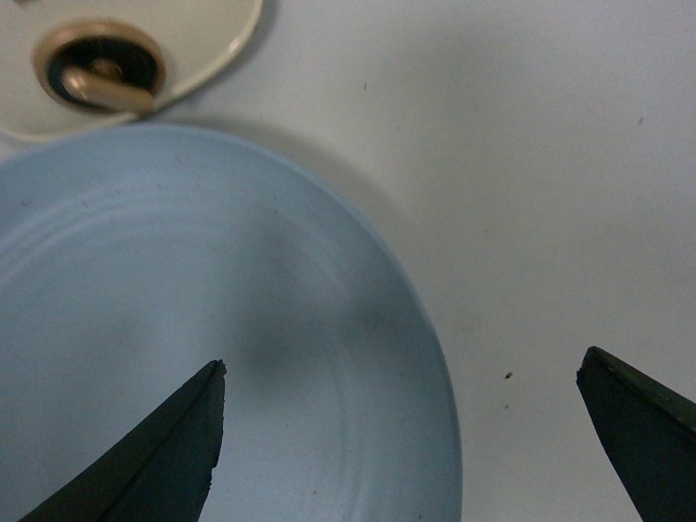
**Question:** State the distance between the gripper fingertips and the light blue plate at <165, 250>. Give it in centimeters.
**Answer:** 10.9

